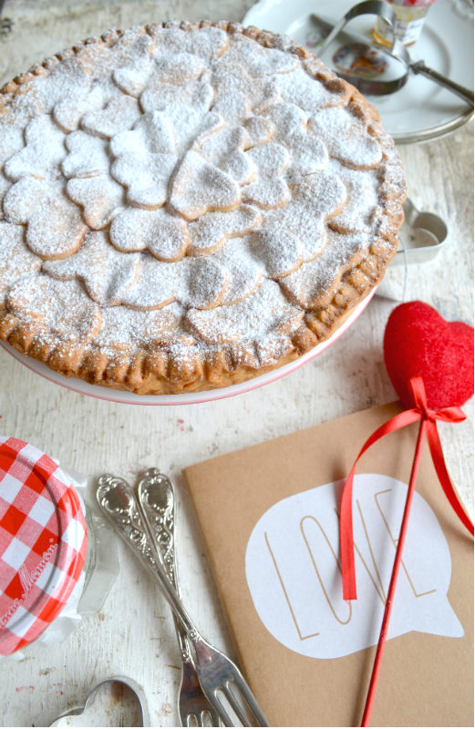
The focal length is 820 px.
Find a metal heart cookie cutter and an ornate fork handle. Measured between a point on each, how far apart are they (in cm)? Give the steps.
Metal heart cookie cutter: at (419, 236), depth ≈ 41.4 cm
Ornate fork handle: at (162, 534), depth ≈ 34.0 cm
Difference in the image plane ≈ 18.2 cm
Depth difference = 41.4 - 34.0 = 7.4 cm
Distance = √(difference in the image plane² + depth difference²) = √(18.2² + 7.4²) = 19.6 cm
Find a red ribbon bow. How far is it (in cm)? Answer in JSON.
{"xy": [437, 461], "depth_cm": 34.9}
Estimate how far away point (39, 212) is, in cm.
34.3
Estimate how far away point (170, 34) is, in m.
0.390
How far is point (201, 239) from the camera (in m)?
0.337
